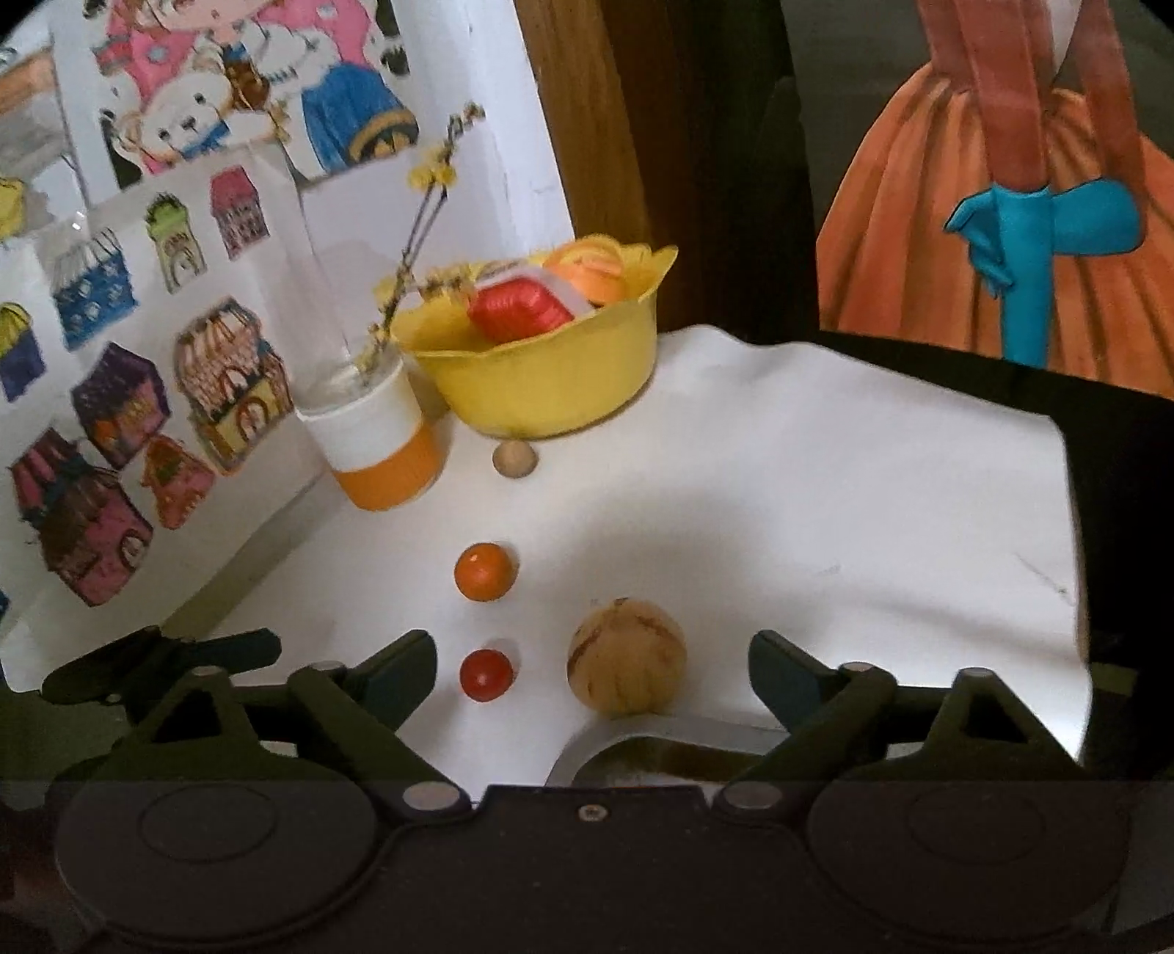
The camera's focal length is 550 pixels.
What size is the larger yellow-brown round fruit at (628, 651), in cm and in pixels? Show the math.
True span: about 4.9 cm
Edge pixels: (616, 717), (638, 601)
Span in the image = sqrt((638 - 616)^2 + (717 - 601)^2) = 118 px
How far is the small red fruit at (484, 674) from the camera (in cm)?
25.4
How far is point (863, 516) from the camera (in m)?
0.28
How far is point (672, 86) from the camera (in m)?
0.41
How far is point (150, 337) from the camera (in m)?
0.24
